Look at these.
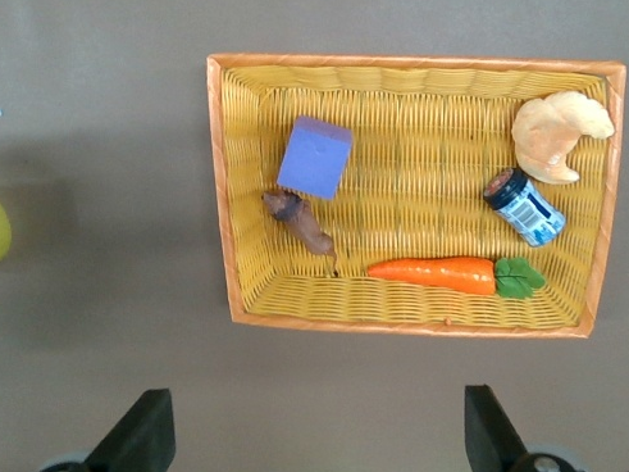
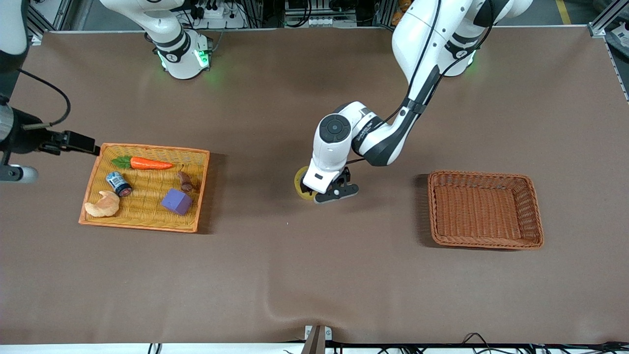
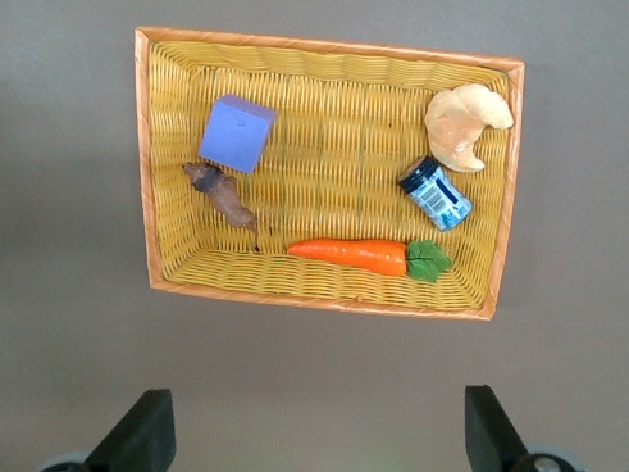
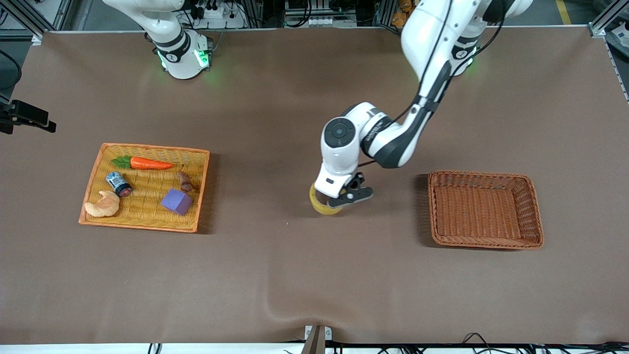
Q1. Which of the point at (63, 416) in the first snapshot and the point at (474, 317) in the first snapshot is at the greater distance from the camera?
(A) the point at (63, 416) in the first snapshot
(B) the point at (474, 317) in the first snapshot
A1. (A)

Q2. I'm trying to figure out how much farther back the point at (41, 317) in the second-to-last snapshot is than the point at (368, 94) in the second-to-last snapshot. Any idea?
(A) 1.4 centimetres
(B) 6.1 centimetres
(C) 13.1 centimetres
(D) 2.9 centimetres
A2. (C)

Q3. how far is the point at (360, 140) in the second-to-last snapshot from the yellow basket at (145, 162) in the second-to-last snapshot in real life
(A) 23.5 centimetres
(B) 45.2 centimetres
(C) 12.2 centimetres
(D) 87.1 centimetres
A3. (A)

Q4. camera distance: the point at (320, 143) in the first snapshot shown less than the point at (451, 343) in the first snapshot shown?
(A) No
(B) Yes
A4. (B)

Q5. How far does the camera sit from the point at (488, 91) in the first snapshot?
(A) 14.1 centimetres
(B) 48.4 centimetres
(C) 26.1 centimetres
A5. (B)

